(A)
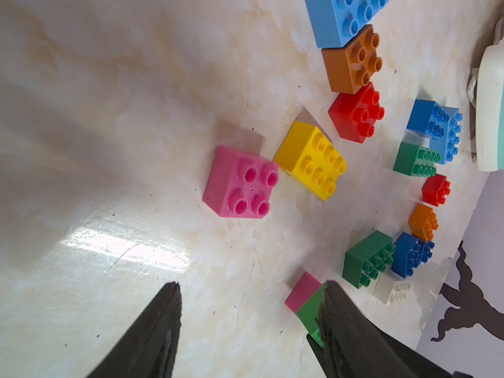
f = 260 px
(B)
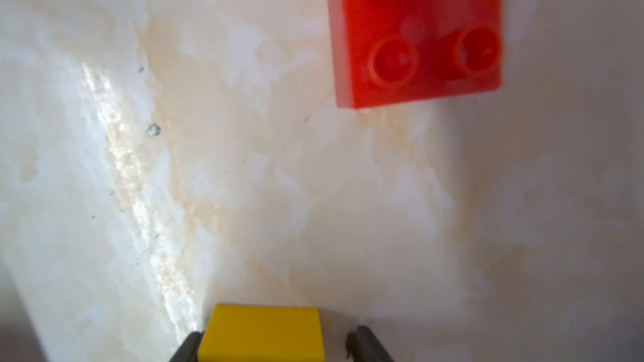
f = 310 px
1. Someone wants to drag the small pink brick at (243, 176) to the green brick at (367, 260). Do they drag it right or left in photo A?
right
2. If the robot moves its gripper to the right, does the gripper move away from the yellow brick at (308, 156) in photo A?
no
